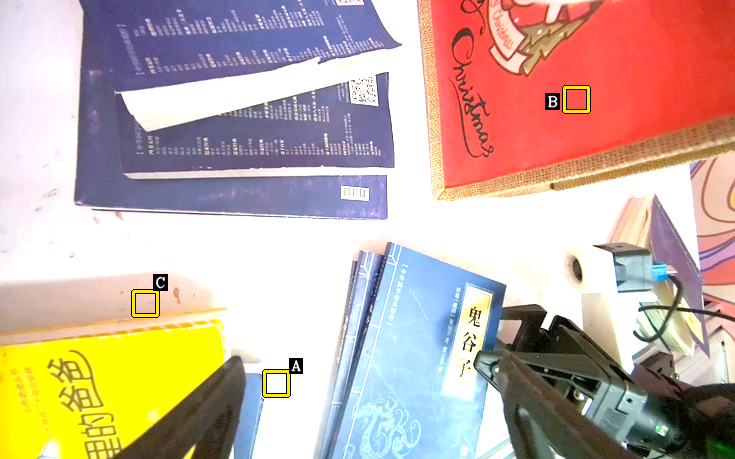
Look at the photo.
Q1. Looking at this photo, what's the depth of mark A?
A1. around 20.7 centimetres

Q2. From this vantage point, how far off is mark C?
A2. around 17.7 centimetres

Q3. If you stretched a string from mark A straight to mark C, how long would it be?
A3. around 11.0 centimetres

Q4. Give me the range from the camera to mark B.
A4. around 16.2 centimetres

